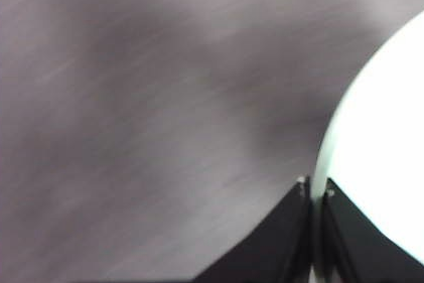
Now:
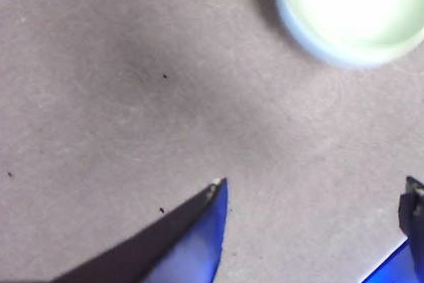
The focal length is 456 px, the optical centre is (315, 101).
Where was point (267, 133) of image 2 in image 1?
hidden
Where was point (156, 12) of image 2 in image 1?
[238, 82]
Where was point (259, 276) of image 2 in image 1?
out of view
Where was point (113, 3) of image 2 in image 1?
[184, 62]
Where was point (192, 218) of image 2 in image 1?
on the gripper
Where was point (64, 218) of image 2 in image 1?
out of view
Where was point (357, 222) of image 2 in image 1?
out of view
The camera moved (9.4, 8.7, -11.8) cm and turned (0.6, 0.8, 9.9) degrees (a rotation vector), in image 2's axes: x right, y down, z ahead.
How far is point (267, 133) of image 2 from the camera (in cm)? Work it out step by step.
In image 1: hidden, so can't triangulate
Depth by eye ≈ 42.9 cm
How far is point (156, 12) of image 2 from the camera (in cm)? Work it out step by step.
In image 1: (238, 82)
Lens distortion: small
With the camera's turn undone = (238, 82) rotated by (-0.6, -0.8, -9.9) degrees = (230, 101)
Disparity in y = 101 - 12 = 89 px
Pixels from centre = 101 - 101 = 0 px
Depth = (focal length × move down - pixels from centre × move ahead) / disparity = (456 × 8.7 - 0 × (-11.8)) / 89 = (3967.2 - 0) / 89 = 3967.2 / 89 = 44.6 cm
